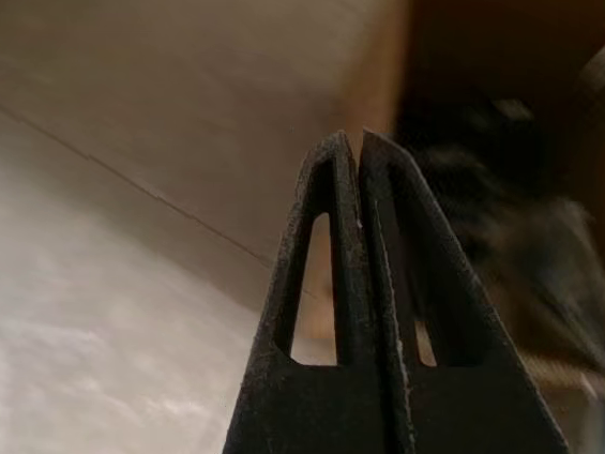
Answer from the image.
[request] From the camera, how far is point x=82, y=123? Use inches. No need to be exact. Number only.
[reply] 47
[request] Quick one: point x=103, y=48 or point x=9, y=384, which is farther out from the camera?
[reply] point x=103, y=48
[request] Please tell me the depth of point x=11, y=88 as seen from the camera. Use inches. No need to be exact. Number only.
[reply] 46
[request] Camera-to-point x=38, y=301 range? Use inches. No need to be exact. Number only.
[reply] 41
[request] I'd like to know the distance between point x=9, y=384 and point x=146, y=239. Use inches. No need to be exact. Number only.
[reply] 12
